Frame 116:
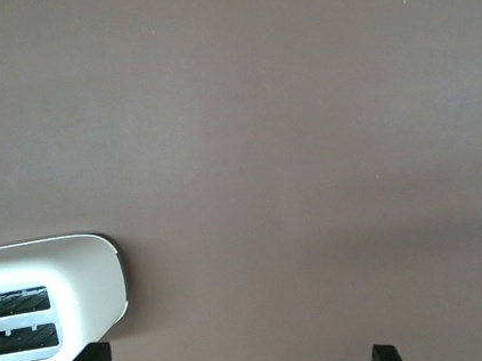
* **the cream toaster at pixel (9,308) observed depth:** 53 cm
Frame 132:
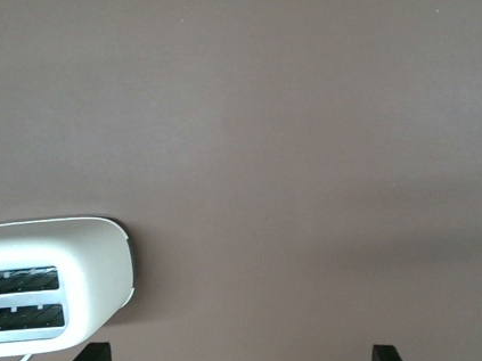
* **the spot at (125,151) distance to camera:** 63 cm
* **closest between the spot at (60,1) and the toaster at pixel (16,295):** The toaster at pixel (16,295)
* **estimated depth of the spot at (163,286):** 63 cm
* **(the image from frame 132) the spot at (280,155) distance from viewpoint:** 61 cm
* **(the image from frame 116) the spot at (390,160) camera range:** 61 cm
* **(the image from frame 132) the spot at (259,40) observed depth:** 61 cm
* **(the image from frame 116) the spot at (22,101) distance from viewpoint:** 63 cm
